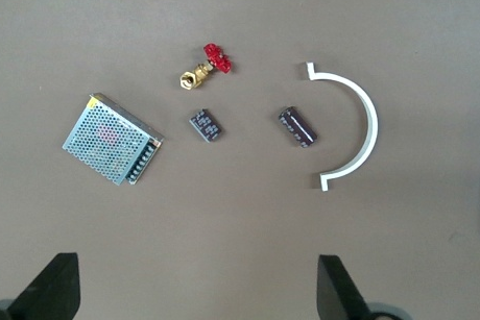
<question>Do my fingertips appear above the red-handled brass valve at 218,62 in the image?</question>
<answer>no</answer>
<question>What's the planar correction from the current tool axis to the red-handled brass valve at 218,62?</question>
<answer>right: 0.2 centimeters, up: 11.5 centimeters</answer>
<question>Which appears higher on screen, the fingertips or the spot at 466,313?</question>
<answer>the fingertips</answer>
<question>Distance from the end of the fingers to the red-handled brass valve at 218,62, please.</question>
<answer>44.9 centimeters</answer>
